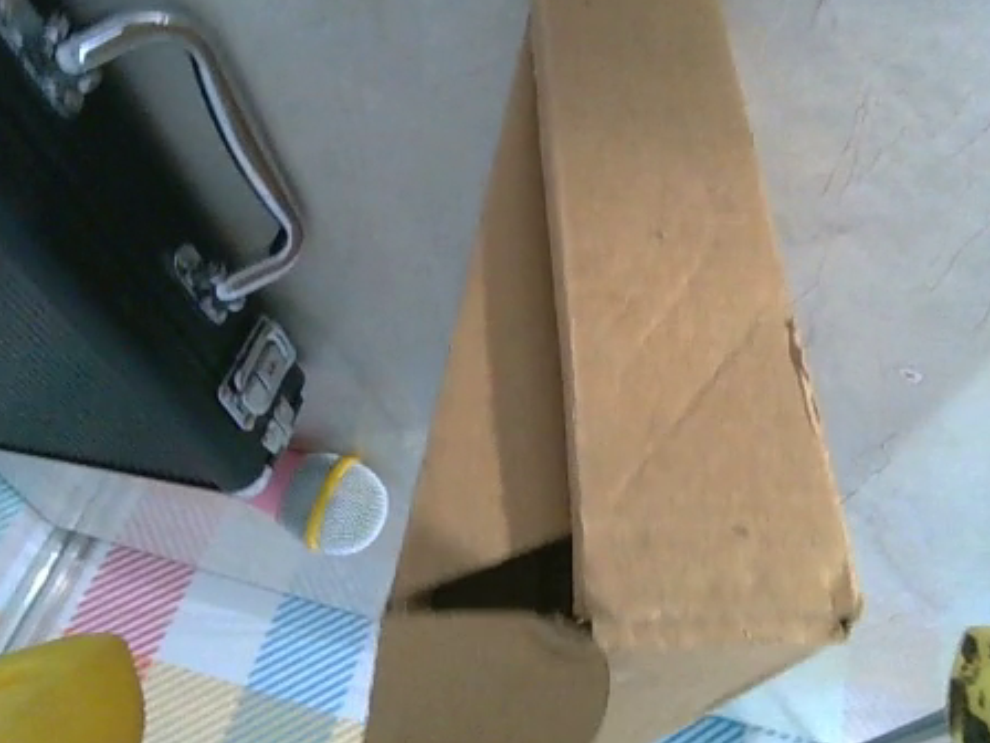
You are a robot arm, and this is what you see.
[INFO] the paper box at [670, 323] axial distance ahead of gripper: 50 mm
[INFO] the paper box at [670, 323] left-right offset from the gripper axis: right: 20 mm
